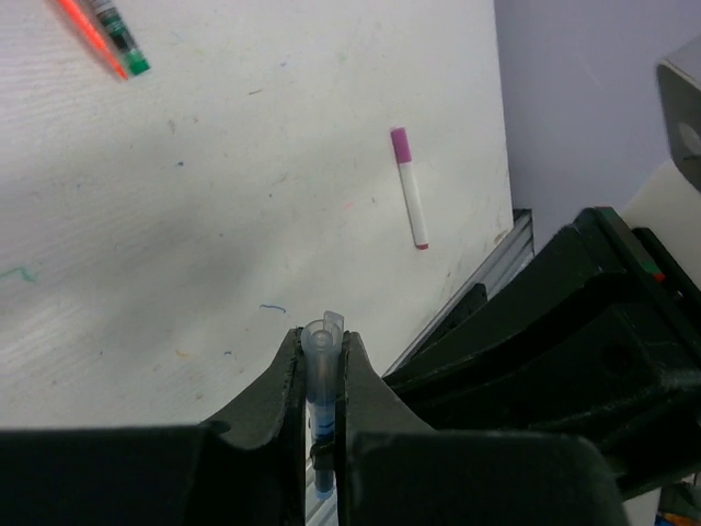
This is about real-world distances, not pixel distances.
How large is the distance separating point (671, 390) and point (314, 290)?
25.9 centimetres

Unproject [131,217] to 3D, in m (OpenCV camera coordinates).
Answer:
(-0.119, -0.026, 0.223)

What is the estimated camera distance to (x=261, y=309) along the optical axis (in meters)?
0.29

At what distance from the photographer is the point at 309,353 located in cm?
11.7

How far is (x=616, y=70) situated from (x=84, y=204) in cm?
58.6

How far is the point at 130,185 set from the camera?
221 mm

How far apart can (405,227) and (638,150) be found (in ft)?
1.17

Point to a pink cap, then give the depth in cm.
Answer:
(401, 143), 39.0 cm

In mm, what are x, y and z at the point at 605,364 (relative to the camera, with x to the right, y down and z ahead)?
(64, 25, 109)

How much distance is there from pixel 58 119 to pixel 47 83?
0.61 inches

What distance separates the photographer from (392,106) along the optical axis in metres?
0.39

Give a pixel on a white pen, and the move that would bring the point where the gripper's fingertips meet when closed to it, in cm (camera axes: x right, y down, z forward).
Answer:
[414, 207], offset (6.4, -8.2, 27.0)

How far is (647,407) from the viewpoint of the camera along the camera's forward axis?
0.344 feet

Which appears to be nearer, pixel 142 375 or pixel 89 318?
pixel 89 318

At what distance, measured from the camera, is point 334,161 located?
33.5 centimetres

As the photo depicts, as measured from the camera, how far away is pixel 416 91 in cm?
41.2

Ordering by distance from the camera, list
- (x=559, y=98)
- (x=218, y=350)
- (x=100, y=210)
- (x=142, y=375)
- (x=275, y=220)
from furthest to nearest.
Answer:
(x=559, y=98) → (x=275, y=220) → (x=218, y=350) → (x=142, y=375) → (x=100, y=210)

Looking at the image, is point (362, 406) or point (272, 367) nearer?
point (362, 406)

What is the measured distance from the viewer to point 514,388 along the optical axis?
12.8 centimetres
